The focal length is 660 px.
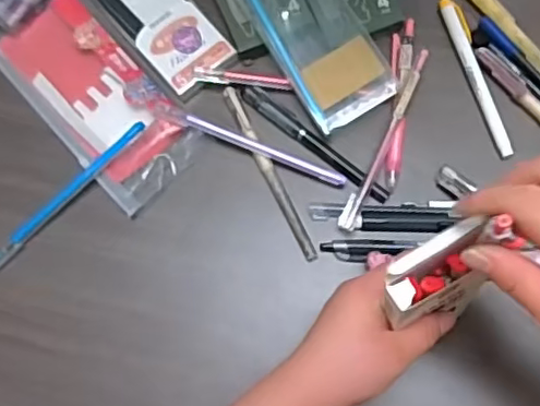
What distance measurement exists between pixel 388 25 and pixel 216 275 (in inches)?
9.52

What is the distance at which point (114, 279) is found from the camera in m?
0.51

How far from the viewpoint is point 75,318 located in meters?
0.50

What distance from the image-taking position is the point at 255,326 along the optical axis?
48.5cm

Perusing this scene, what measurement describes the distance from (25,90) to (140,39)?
97 millimetres

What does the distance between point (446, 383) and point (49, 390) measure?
28.8 cm

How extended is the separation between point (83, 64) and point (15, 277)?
0.576 ft

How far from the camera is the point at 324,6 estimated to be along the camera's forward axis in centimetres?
53.2

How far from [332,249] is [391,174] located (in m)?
0.07

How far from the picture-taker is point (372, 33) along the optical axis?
1.739 feet

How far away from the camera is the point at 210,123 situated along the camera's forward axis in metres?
0.52

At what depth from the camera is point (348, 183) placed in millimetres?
508

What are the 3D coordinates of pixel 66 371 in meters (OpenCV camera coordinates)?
(-0.147, 0.124, 0.490)

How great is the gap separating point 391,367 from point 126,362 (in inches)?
8.45

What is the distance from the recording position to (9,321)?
50.7 cm

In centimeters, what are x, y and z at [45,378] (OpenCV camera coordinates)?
(-16.1, 12.8, 48.8)

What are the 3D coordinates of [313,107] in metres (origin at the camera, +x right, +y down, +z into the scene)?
(0.035, -0.072, 0.506)

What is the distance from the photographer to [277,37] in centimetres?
52.5
